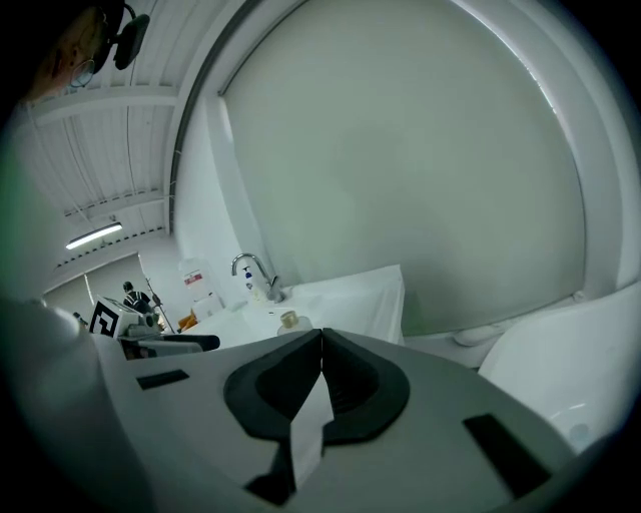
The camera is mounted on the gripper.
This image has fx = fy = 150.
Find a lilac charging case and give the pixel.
This photo doesn't show any lilac charging case.
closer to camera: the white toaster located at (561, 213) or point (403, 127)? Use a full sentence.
I'd need a view that shows the white toaster, and this one doesn't.
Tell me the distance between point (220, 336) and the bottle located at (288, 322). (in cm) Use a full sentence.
Measured point to point, point (220, 336) and the bottle located at (288, 322) are 65.2 cm apart.
